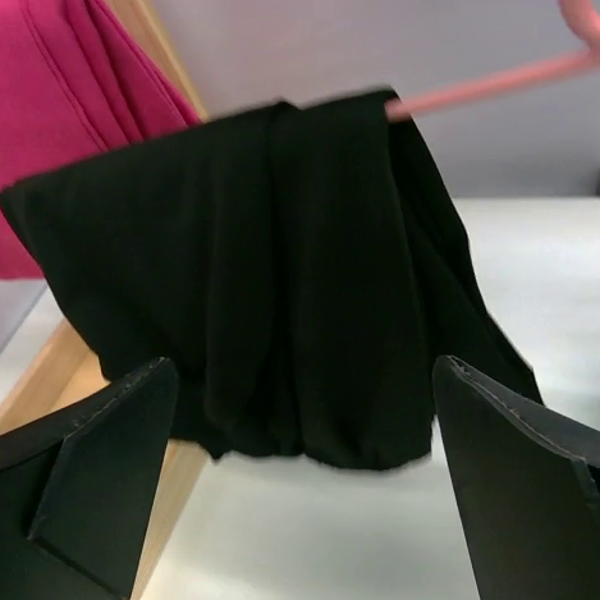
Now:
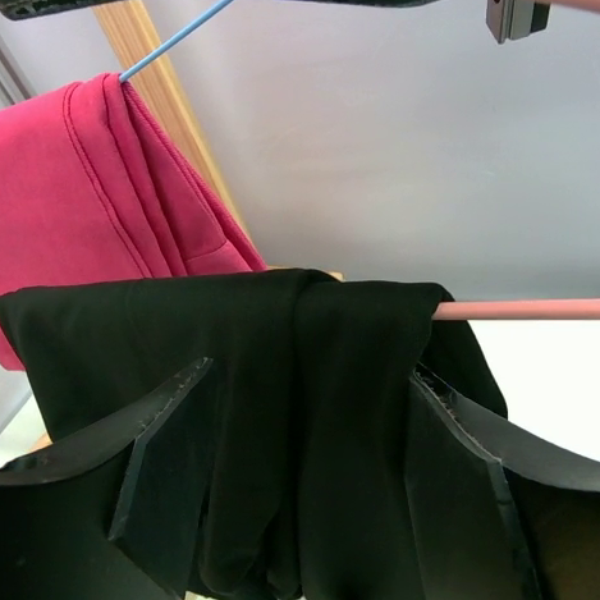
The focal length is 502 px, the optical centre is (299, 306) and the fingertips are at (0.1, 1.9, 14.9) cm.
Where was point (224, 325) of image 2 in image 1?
[206, 164]
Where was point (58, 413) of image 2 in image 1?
[67, 289]
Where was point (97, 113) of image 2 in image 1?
[56, 7]
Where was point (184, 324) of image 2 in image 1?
[174, 169]
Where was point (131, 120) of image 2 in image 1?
[90, 15]
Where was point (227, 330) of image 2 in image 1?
[209, 168]
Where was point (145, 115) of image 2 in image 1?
[104, 10]
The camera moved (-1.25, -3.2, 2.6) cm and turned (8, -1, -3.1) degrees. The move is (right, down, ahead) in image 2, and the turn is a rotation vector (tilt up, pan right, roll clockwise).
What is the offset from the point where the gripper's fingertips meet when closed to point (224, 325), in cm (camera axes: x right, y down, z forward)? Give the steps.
Same point in image 1: (206, 164)
Lens distortion: small
Without the rotation = (206, 164) rotated by (-8, 1, 3.1) degrees = (223, 233)
Shift in y = 233 - 325 = -92 px
Pixels from centre = 233 - 306 = -73 px
Depth = (focal length · move down - pixels from centre · move ahead) / shift = (502 · (-3.2) - (-73) · 2.6) / (-92) = (-1606.4 - (-189.8)) / (-92) = -1416.6 / (-92) = 15.4 cm
Right of the camera = (x - centre x) · depth / focal length = (224 - 299) · 15.4 / 502 = -2.3 cm
Down from the camera = (y - centre y) · depth / focal length = (325 - 306) · 15.4 / 502 = 0.6 cm
From the fingertips = (right, down, depth) - fingertips = (-2.3, 0.6, 15.4) - (0.1, 1.9, 14.9) = (-2.4, -1.3, 0.5) cm
If I closed now, would that point be between the fingertips? maybe
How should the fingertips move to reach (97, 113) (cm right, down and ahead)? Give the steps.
Same point in image 1: (56, 7)
Lens distortion: too large to triangulate
Depth ≈ 31.7 cm
Right of the camera ≈ -12.9 cm
Down from the camera ≈ -12.4 cm
From the fingertips = (right, down, depth) - fingertips = (-12.9, -12.4, 31.7) - (0.1, 1.9, 14.9) = (-13.0, -14.3, 16.8) cm
If I closed now, would that point be between the fingertips? no
